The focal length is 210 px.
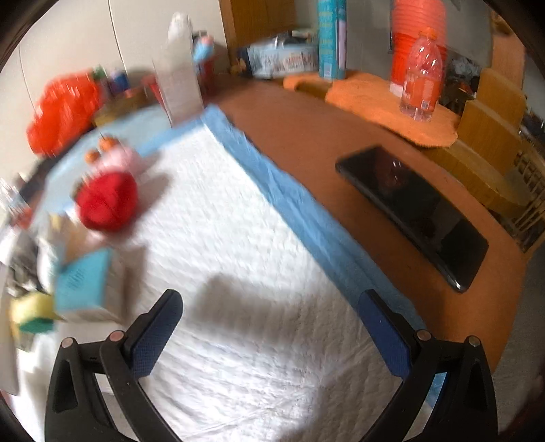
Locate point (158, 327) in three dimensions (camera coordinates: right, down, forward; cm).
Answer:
(-4.9, 4.3, 7.5)

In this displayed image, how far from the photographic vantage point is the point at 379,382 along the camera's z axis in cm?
8.3

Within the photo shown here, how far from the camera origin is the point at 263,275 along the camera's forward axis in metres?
0.132

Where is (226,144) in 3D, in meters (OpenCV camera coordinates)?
(-0.052, -0.100, 0.230)

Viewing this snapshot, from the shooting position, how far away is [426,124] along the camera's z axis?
0.234m

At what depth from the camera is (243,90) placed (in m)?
0.380

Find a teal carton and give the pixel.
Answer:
[331, 37]

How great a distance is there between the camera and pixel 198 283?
132 mm

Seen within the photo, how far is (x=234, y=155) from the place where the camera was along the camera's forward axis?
0.213 metres

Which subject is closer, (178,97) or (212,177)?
(212,177)

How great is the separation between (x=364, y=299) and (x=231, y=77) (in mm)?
656

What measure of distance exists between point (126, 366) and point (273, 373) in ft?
0.256

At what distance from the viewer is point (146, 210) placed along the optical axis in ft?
0.592

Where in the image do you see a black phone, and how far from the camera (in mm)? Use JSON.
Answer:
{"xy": [413, 211], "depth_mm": 141}

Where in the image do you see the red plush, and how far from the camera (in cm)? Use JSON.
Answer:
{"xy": [107, 201], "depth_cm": 13.9}

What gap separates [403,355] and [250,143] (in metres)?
0.224

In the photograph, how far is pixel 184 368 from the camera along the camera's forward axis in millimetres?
97

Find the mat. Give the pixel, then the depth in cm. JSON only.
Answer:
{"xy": [255, 272], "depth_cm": 13.4}

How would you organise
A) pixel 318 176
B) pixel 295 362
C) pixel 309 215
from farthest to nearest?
1. pixel 318 176
2. pixel 309 215
3. pixel 295 362

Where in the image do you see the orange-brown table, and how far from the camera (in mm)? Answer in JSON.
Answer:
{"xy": [306, 129], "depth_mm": 238}

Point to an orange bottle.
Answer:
[422,75]

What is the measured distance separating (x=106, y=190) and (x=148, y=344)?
14.6 centimetres

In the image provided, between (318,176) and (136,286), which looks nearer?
(136,286)
